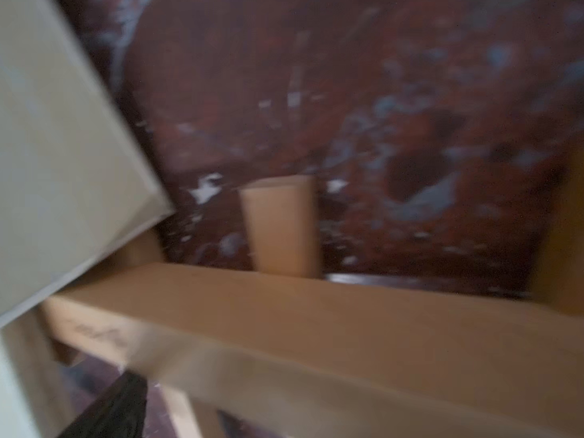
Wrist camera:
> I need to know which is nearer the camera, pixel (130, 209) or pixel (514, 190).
Between pixel (130, 209) and pixel (514, 190), the one that comes first in depth is pixel (514, 190).
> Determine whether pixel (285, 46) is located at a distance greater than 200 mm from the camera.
No.
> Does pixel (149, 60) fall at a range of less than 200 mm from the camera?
Yes.
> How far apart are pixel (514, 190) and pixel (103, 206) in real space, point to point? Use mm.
Between pixel (514, 190) and pixel (103, 206), the distance is 129 mm.
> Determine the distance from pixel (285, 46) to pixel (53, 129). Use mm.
The distance of pixel (285, 46) from pixel (53, 129) is about 84 mm.
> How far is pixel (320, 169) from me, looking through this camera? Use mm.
Pixel (320, 169) is at a depth of 90 mm.
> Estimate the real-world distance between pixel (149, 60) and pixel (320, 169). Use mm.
The vector from pixel (149, 60) to pixel (320, 169) has a length of 75 mm.
